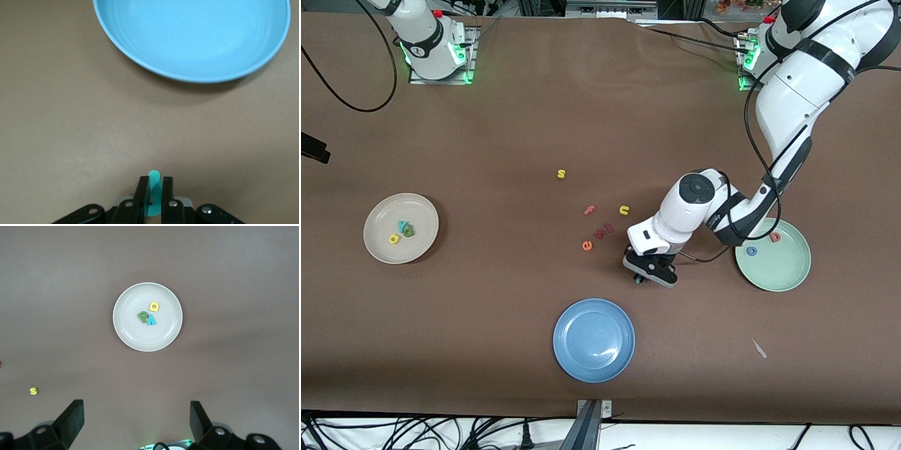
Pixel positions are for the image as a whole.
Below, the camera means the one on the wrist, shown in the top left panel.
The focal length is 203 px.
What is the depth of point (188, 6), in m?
0.225
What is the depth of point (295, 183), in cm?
18.4
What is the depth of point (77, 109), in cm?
18.3
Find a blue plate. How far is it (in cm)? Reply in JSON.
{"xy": [192, 27], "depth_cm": 21.8}
